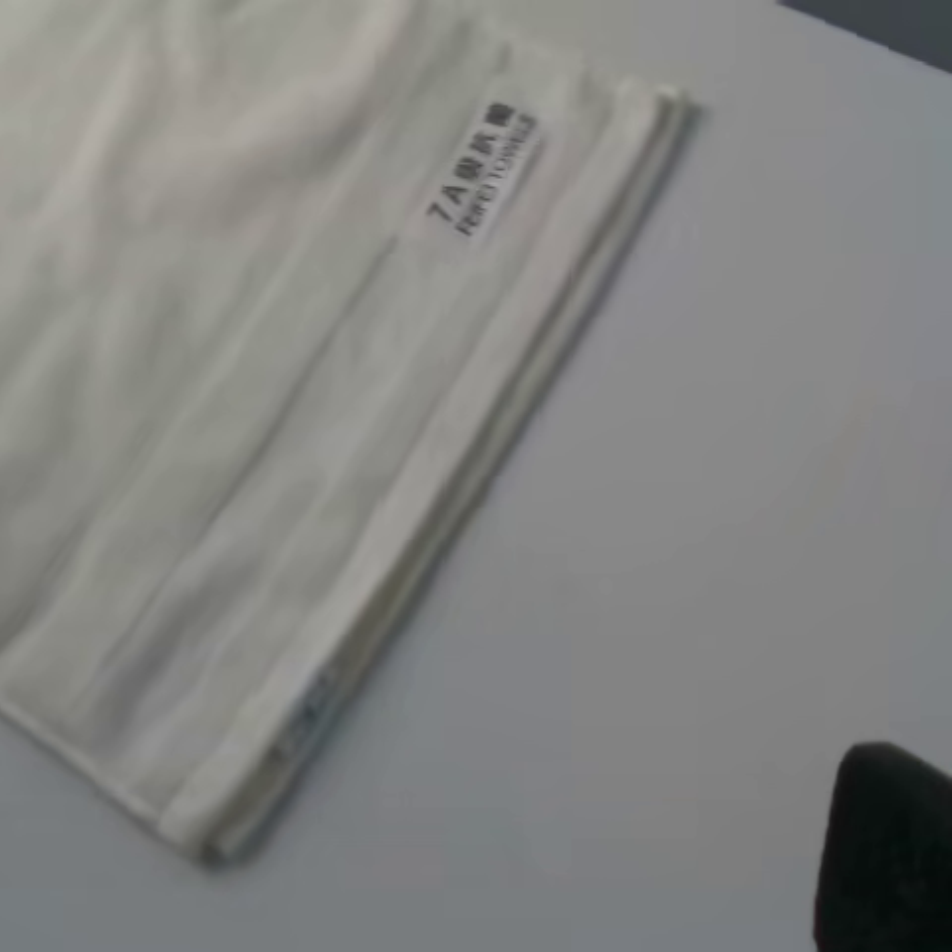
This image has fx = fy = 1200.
Q: For my lab report, what is the width of the small dark-printed label at pixel (x=500, y=147)?
A: 0.027 metres.
Q: From this vantage point, how far off is the cloth at pixel (x=125, y=332)?
A: 0.468 metres.
Q: Tell me how far into the scene the small dark-printed label at pixel (x=500, y=147) sits, measured from the camera.
A: 0.490 metres.
